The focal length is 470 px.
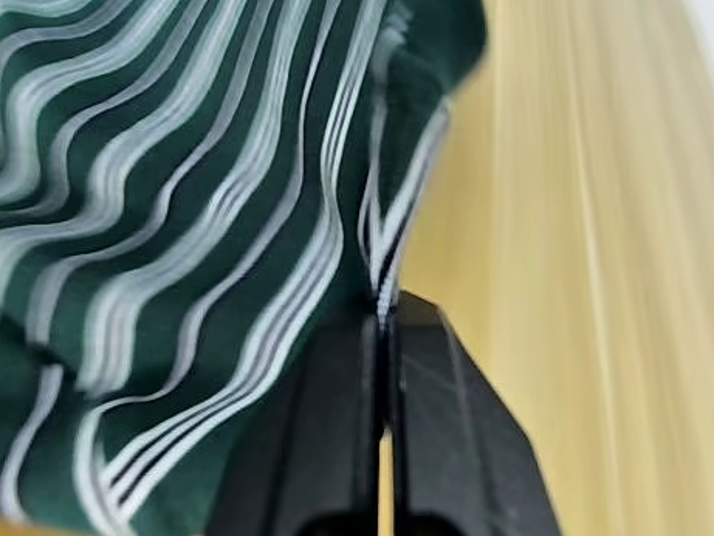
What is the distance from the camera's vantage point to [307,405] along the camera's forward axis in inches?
2.48

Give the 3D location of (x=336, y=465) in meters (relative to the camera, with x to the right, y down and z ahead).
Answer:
(-0.003, 0.025, 0.058)

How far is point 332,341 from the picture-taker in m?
0.072

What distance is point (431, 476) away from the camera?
5.7 cm

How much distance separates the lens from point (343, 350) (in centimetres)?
7.1

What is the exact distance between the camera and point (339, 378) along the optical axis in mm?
66

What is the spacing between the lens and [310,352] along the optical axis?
70mm

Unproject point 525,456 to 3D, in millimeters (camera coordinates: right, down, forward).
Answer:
(21, 24, 60)

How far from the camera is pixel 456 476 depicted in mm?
57

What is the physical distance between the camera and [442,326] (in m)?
0.076

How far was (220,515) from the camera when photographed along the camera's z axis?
5.6 cm
